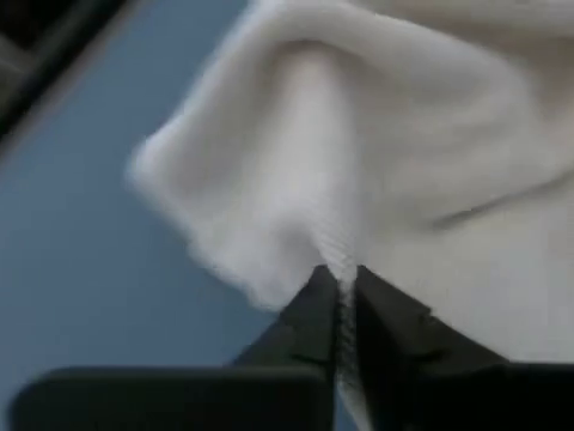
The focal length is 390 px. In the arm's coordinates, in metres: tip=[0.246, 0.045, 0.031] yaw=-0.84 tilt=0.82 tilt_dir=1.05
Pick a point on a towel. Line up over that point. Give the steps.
Towel: pixel (431, 157)
Where the gripper would land: (366, 314)
Error right in the picture ≈ 0.030 m
Error up in the picture ≈ 0.053 m
Picture right, in the arm's axes = (cos(yaw), sin(yaw)) = (cos(-0.84), sin(-0.84)) = (0.667, -0.745)
Picture up, in the arm's axes = (-sin(yaw), cos(yaw)) = (0.745, 0.667)
Move = error right * picture right + error up * picture up = 0.030 * (0.667, -0.745) + 0.053 * (0.745, 0.667) = (0.059, 0.013) m
Goal = tip + move = (0.246, 0.045) + (0.059, 0.013) = (0.305, 0.058) m
Distance to move = sqrt(0.059^2 + 0.013^2) = 0.060 m
Lined up to begin with (within 0.02 m)? 0.060 >= 0.02, so no
